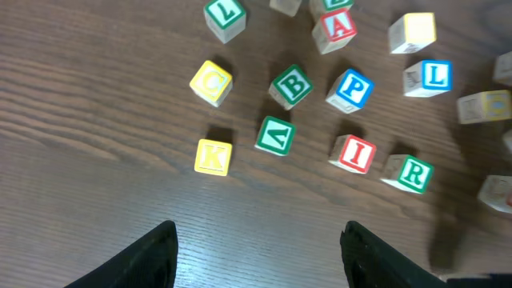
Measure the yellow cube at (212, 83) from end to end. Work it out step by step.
Real span ≈ 3.4 cm
Endpoints: (196, 72), (227, 93)
Span in the image = √((227 - 196)² + (93 - 72)²) = 37 px
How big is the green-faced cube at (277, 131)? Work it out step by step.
Real span ≈ 3.2 cm
Endpoints: (270, 152), (281, 120)
Span in the image = √((281 - 270)² + (152 - 120)²) = 34 px
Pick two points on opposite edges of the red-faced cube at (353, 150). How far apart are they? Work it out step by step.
Real span ≈ 3.1 cm
Endpoints: (346, 169), (359, 139)
Span in the image = √((359 - 346)² + (169 - 139)²) = 33 px
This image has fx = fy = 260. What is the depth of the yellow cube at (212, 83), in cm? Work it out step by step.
Depth = focal length · real span / span in the image = 260 · 3.4 / 37 = 23.9 cm
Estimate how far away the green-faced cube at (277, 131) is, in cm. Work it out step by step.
Depth = focal length · real span / span in the image = 260 · 3.2 / 34 = 24.5 cm
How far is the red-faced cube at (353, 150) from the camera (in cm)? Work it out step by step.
Depth = focal length · real span / span in the image = 260 · 3.1 / 33 = 24.4 cm
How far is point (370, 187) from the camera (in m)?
0.278
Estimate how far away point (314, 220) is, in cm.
27.2
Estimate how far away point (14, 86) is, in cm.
25.8
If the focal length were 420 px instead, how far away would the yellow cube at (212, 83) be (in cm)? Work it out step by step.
Depth = focal length · real span / span in the image = 420 · 3.4 / 37 = 38.6 cm
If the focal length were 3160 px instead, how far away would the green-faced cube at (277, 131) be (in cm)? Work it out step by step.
Depth = focal length · real span / span in the image = 3160 · 3.2 / 34 = 297.4 cm
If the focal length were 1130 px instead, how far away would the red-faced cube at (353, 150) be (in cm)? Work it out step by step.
Depth = focal length · real span / span in the image = 1130 · 3.1 / 33 = 106.2 cm
